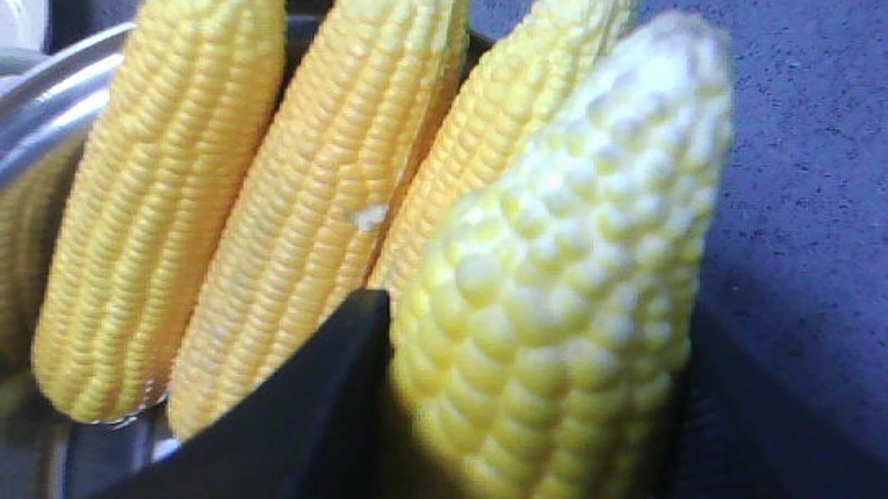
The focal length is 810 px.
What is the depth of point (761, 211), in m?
0.356
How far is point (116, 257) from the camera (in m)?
0.234
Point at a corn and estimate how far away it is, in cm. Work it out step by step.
Pixel: (172, 141)
Edges: (97, 123), (240, 178)
Apparent size = √((240 − 97)² + (178 − 123)²) = 153 px
Real size ≈ 4.2 cm
Distance from the camera = focal length × real size / apparent size = 810 × 4.2 / 153 = 22.2 cm
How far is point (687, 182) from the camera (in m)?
0.094
